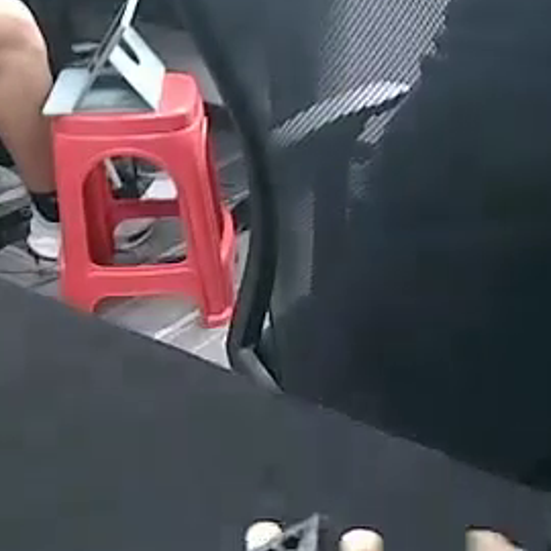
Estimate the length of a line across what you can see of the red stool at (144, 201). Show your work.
True size ~ 25.9 cm
Opposite edges: (61, 206), (220, 198)
Size in the image = sqrt((220 - 61)**2 + (206 - 198)**2) = 159 px
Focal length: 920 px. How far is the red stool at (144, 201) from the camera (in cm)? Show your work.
Distance from the camera = focal length * true size / size in the image = 920 * 25.9 / 159 = 149.9 cm
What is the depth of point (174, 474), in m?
0.408
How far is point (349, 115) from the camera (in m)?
0.643
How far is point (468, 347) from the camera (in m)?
0.706
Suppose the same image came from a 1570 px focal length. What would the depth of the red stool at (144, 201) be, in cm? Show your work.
Distance from the camera = focal length * true size / size in the image = 1570 * 25.9 / 159 = 255.7 cm
